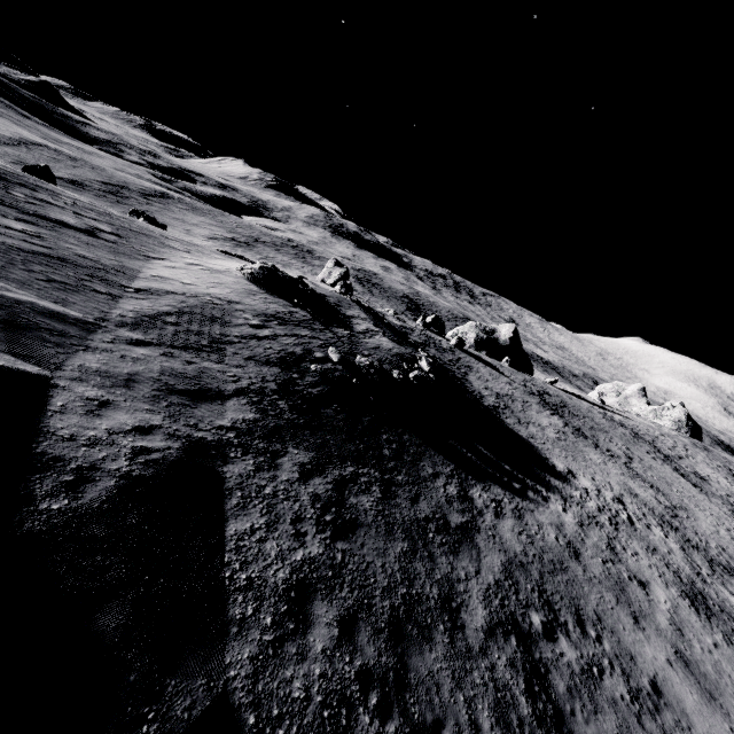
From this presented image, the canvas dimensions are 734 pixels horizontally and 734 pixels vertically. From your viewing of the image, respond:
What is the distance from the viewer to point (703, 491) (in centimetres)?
3409

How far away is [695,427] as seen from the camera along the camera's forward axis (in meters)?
74.8

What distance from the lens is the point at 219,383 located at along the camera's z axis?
1201cm

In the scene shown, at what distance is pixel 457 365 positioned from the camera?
33.4 m

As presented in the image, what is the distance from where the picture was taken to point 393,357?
21.8 m

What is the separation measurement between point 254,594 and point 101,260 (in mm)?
14694

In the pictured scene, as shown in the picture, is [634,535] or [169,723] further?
[634,535]

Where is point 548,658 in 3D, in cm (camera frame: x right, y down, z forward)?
(446, 716, 900)

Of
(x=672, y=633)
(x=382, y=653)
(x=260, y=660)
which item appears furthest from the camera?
(x=672, y=633)

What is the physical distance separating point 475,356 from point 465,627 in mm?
36084

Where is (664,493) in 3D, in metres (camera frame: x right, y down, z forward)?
(22.47, 9.57, 27.70)

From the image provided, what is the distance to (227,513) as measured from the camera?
756cm

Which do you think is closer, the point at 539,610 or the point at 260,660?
the point at 260,660

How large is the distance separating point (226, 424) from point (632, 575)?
1680 centimetres

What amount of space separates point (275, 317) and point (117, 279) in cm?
667

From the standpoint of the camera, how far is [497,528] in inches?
527

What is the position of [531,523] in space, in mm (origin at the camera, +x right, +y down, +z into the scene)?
(6678, 6352, 14891)

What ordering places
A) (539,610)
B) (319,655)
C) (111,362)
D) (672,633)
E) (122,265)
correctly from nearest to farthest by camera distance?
(319,655), (111,362), (539,610), (672,633), (122,265)

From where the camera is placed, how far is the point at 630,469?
2964cm

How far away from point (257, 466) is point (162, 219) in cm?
6080

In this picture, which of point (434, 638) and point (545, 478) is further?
point (545, 478)

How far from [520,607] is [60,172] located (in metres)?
72.9

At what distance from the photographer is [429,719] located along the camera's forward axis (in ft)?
20.0
